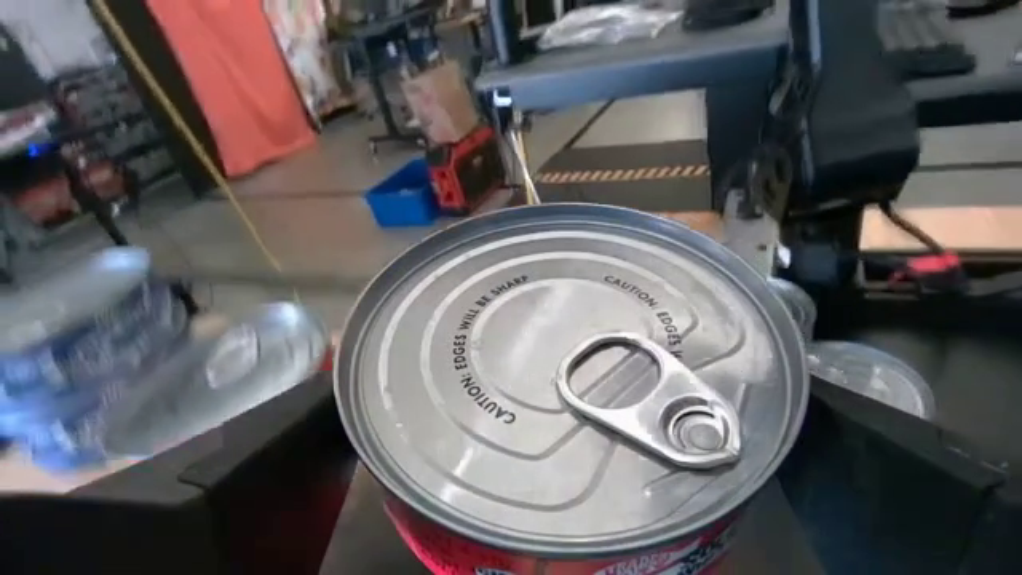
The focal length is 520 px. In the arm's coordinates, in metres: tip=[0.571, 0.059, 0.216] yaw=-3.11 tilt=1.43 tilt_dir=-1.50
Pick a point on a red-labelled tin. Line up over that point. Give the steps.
Red-labelled tin: pixel (570, 376)
Spot straight below the gripper: (563, 382)
Gap right in the picture ≈ 0.003 m
Gap up in the picture ≈ -0.011 m
Picture right, in the arm's axes = (cos(yaw), sin(yaw)) = (cos(-3.11), sin(-3.11)) = (-1.000, -0.032)
Picture up, in the arm's axes = (-sin(yaw), cos(yaw)) = (0.032, -1.000)
Move = gap right × picture right + gap up × picture up = 0.003 × (-1.000, -0.032) + (-0.011) × (0.032, -1.000) = (-0.003, 0.011) m
New position = tip + move = (0.571, 0.059) + (-0.003, 0.011) = (0.568, 0.070) m
Length of the move = √((-0.003)² + 0.011²) = 0.011 m
Lined up before moving (within 0.02 m)? 0.011 < 0.02, so yes
